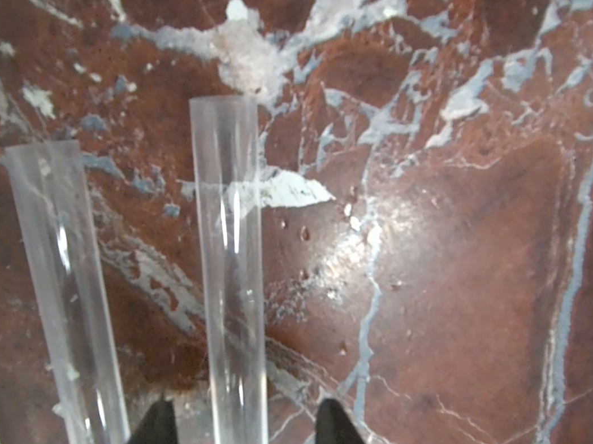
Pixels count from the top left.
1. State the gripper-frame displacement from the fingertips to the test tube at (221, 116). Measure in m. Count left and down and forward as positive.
(+0.006, -0.064, +0.031)
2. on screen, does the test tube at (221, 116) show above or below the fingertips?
above
